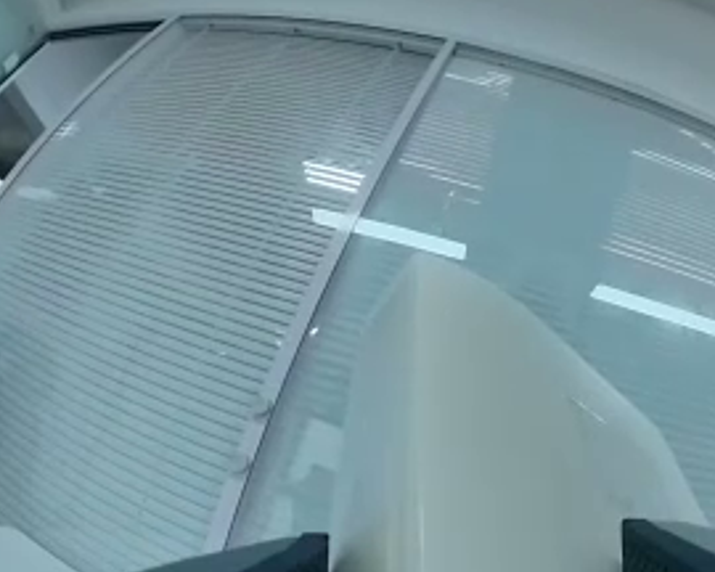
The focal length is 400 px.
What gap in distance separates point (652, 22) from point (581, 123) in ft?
3.03

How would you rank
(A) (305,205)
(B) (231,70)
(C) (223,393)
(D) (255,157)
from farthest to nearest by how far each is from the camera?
(B) (231,70) → (D) (255,157) → (A) (305,205) → (C) (223,393)

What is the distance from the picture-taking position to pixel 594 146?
87.6 cm

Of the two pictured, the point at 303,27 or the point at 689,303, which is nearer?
the point at 689,303

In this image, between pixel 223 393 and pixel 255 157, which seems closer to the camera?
pixel 223 393

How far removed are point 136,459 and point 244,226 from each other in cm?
48.7

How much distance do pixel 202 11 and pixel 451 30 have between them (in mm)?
924

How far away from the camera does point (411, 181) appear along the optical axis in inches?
34.19

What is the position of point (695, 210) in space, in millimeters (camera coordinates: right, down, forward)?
(806, -211, 747)

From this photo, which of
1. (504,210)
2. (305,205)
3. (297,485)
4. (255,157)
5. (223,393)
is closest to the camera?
(297,485)

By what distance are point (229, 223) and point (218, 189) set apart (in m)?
0.11

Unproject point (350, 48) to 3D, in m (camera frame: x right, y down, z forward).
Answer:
(-0.050, -0.746, 1.204)

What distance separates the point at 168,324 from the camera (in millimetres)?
765

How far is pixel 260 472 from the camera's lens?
604 millimetres

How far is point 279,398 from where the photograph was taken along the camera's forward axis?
0.65 meters

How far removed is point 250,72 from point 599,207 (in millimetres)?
1057

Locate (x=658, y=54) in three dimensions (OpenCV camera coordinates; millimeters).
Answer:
(1010, -883, 1072)

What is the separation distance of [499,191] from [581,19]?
1001 millimetres

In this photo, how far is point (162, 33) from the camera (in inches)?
54.27

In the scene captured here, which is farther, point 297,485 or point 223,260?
point 223,260

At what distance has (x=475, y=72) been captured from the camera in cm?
106.6

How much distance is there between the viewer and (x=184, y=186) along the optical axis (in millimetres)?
949

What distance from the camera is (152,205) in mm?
931
